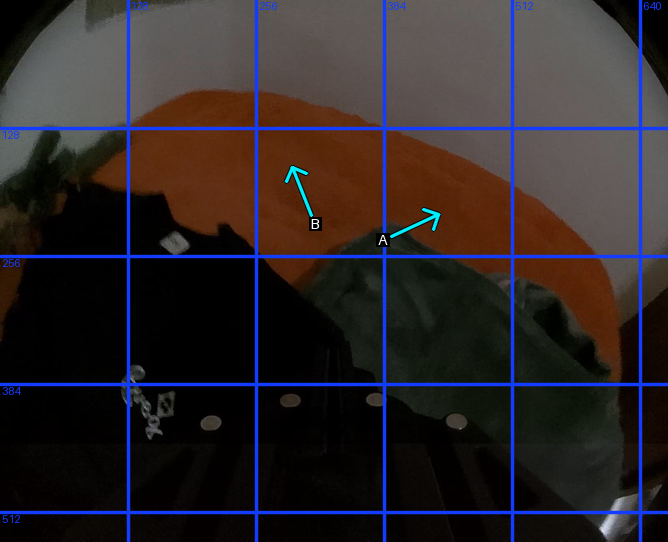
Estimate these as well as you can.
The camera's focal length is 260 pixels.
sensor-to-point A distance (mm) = 370
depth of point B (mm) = 401
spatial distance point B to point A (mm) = 251
